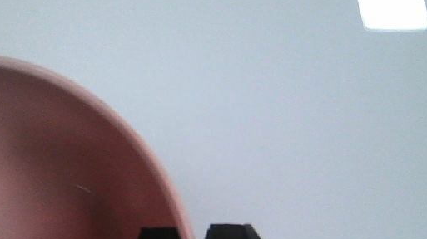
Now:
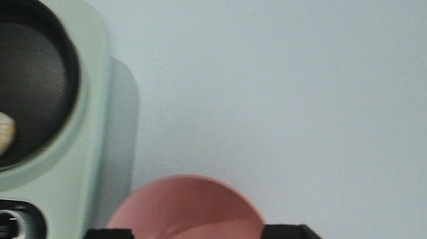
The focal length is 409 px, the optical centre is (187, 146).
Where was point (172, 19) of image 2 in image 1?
[186, 113]
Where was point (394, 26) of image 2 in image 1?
[407, 117]
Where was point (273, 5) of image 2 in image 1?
[286, 97]
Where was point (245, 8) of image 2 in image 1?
[259, 101]
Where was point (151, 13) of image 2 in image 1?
[163, 107]
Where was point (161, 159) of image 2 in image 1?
out of view
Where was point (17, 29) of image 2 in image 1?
hidden
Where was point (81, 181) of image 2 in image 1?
out of view
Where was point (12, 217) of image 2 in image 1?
out of view
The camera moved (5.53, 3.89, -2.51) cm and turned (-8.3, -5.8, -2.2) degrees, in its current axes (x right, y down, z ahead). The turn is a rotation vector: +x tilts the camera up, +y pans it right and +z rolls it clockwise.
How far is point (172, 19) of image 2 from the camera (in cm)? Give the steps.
In image 1: (186, 113)
Lens distortion: small
With the camera's turn undone = (186, 113) rotated by (8.3, 5.8, 2.2) degrees = (231, 53)
Shift in x = 231 − 172 = 59 px
Pixels from centre = 231 − 187 = 44 px
Depth = (focal length × move right − pixels from centre × move ahead) / shift = (409 × 5.53 − 44 × (-2.51)) / 59 = (2261.77 − (-110.44)) / 59 = 2372.21 / 59 = 40.2 cm
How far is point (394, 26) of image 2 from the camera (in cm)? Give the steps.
In image 1: (407, 117)
Lens distortion: small
With the camera's turn undone = (407, 117) rotated by (8.3, 5.8, 2.2) degrees = (471, 63)
Shift in x = 471 − 394 = 77 px
Pixels from centre = 471 − 187 = 284 px
Depth = (focal length × move right − pixels from centre × move ahead) / shift = (409 × 5.53 − 284 × (-2.51)) / 77 = (2261.77 − (-712.84)) / 77 = 2974.61 / 77 = 38.6 cm
